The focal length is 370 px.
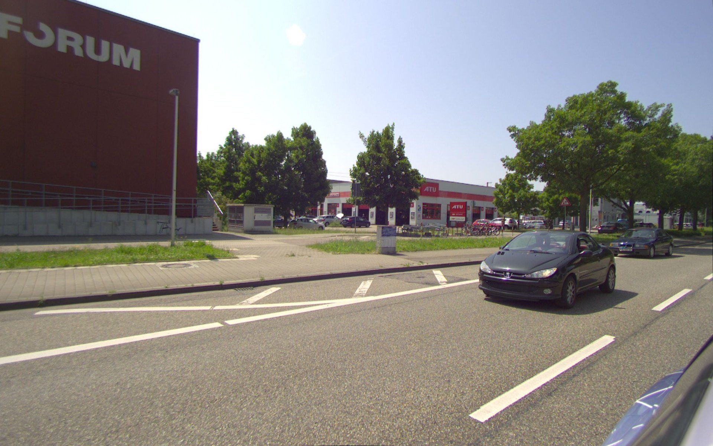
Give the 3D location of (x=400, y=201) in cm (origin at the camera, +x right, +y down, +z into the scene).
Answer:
(384, -128, 2874)

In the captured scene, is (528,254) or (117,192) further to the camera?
(117,192)

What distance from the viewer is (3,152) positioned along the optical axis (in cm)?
1818

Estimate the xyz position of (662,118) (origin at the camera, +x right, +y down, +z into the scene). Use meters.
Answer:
(20.34, -6.34, 24.14)

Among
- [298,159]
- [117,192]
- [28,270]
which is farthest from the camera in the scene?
[298,159]

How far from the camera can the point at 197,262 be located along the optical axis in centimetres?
1048

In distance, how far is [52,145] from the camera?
1934 centimetres

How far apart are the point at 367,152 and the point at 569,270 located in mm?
23468

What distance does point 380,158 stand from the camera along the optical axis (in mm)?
31330

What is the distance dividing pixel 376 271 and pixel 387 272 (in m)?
0.35

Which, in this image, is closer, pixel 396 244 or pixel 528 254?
pixel 528 254

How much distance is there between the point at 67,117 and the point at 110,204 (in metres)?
4.86

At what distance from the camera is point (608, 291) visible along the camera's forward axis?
8123 mm

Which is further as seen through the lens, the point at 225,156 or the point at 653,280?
the point at 225,156

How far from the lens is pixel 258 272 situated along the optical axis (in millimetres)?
9632

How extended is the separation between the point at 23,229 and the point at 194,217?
7.25 m

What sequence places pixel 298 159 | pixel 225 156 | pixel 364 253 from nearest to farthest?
pixel 364 253 < pixel 298 159 < pixel 225 156

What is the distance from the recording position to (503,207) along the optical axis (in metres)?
44.9

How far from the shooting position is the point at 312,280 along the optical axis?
9.56 metres

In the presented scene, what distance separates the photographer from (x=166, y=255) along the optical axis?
10973 millimetres

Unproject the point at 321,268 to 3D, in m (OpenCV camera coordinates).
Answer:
(-0.87, 1.37, 10.63)

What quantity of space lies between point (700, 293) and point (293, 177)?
84.3ft

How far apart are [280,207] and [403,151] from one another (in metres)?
11.7
